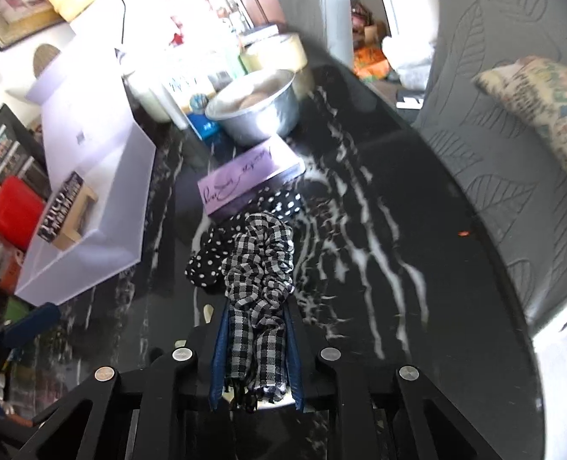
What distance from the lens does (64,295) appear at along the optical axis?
23.1 centimetres

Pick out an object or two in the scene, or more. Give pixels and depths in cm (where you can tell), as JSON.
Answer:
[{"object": "checked scrunchie", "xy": [262, 277], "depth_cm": 12.1}, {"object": "floral cushion", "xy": [550, 102]}, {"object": "metal bowl", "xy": [257, 109], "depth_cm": 20.7}, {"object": "polka-dot scrunchie", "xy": [219, 251], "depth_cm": 17.2}, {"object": "flat purple box", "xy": [249, 179], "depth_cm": 21.3}]

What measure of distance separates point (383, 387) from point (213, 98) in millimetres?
292

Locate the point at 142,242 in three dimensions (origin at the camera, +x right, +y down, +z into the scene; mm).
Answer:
(-146, 12, 242)

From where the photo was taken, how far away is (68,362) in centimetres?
18.3

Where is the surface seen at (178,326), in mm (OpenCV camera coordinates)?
(-78, 73, 174)

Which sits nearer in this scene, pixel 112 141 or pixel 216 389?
pixel 216 389

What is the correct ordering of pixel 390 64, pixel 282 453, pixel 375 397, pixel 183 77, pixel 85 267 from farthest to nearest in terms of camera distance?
pixel 390 64
pixel 183 77
pixel 85 267
pixel 282 453
pixel 375 397

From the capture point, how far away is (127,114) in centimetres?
31.6

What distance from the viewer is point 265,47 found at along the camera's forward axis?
36.4cm

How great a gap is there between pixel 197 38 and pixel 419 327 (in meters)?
0.520

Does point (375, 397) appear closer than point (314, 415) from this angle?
Yes

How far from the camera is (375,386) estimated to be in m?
0.067

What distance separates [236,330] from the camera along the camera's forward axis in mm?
101

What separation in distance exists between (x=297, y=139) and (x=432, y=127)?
0.846 feet

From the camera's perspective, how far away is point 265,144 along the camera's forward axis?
0.234 meters

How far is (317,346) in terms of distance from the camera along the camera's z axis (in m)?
0.084

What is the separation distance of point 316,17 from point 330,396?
612 mm
